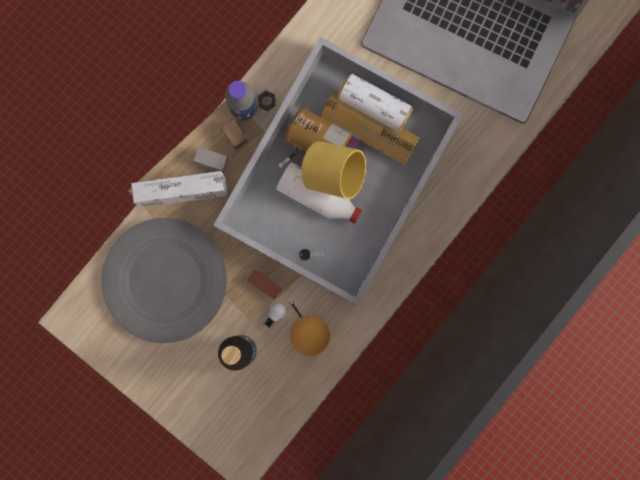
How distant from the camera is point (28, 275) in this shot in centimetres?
270.1

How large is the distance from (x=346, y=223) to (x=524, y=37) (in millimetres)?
493

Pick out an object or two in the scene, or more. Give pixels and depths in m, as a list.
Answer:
- bottle [315, 198]: 1.882 m
- mug [329, 169]: 1.780 m

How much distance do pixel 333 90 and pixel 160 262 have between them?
0.463 meters

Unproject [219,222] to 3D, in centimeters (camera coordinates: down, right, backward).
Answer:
(-3.2, -18.3, -186.2)

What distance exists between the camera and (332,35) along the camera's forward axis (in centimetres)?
196.7

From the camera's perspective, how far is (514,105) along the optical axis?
1.947 metres

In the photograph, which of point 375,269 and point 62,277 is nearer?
point 375,269

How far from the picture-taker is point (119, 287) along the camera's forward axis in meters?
1.916

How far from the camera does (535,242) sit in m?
2.266

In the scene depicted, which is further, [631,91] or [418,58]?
[631,91]

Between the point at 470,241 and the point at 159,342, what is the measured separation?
3.562 ft

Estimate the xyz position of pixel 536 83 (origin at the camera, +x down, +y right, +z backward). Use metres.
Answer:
(-0.298, 0.412, -1.950)

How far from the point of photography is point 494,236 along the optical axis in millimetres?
2717

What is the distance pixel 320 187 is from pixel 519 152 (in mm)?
413

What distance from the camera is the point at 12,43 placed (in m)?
2.748

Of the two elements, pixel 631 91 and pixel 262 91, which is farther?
pixel 631 91

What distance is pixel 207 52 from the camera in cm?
274.9
